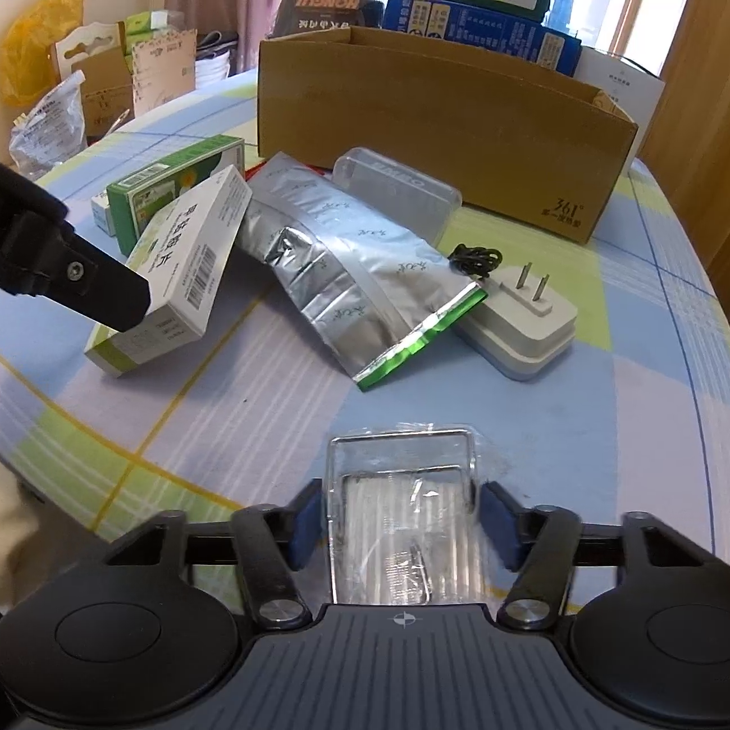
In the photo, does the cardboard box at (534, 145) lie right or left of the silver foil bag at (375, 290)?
right
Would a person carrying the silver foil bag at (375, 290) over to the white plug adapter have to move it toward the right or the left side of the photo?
right
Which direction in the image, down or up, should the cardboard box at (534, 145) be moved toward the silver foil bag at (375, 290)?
down
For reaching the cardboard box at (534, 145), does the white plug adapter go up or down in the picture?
up
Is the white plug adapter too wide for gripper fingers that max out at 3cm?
yep
